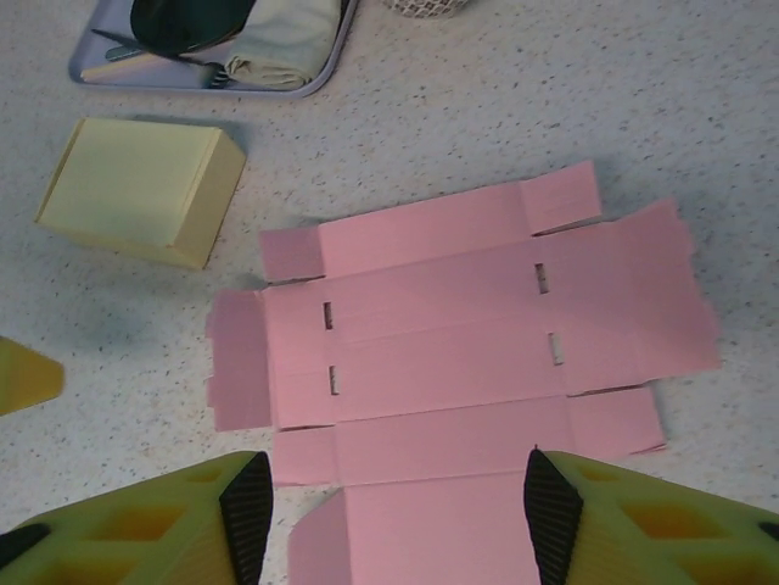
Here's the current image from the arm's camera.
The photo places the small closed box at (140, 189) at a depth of 369 mm.
